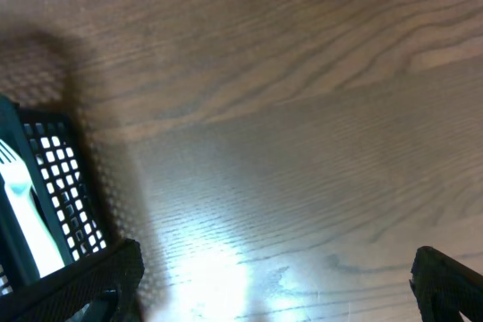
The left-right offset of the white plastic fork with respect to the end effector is 0.257m to the left.
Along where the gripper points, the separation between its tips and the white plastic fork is 0.177m.
